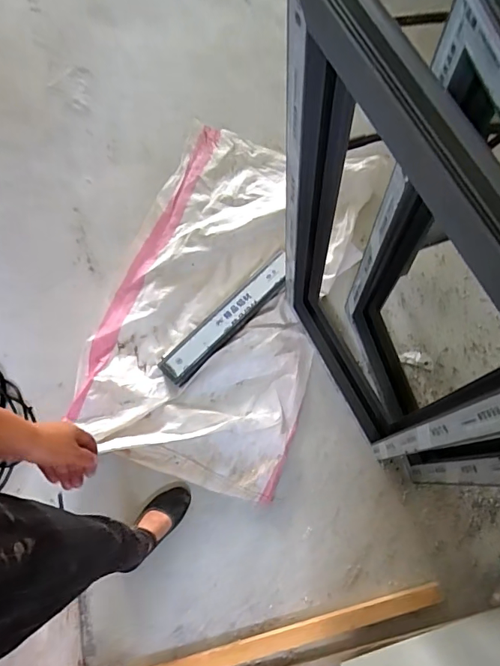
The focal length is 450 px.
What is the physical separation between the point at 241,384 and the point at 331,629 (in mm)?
671

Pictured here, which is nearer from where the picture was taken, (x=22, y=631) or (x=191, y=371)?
(x=22, y=631)

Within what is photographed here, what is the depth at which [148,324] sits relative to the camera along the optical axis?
135.9 cm

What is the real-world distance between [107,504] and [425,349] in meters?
0.998

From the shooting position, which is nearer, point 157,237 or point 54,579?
point 54,579

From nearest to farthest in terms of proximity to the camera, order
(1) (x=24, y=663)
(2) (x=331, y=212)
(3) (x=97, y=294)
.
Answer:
(2) (x=331, y=212)
(1) (x=24, y=663)
(3) (x=97, y=294)

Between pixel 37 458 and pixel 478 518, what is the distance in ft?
3.564

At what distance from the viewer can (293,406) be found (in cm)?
124.5

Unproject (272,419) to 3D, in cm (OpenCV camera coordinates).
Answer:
(6.5, 24.1, 123.3)

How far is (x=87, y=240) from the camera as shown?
1.465 meters

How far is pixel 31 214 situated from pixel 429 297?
1241mm

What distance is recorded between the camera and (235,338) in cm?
128.8

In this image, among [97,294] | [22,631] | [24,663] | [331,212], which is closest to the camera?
[22,631]

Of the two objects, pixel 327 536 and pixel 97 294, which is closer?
pixel 327 536

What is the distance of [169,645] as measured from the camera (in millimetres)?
1098

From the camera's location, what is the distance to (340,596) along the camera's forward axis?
42.91 inches

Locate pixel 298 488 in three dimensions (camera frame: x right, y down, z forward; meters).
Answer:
(0.133, 0.424, 1.185)

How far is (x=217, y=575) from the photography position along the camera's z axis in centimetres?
115.4

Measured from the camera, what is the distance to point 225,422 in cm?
123.3

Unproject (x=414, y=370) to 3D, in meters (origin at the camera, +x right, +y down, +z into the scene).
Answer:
(0.473, 0.110, 1.252)

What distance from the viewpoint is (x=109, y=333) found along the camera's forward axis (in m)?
1.360

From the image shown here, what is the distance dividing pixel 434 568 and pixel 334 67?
113.2 centimetres

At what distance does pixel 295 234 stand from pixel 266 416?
1.631 feet
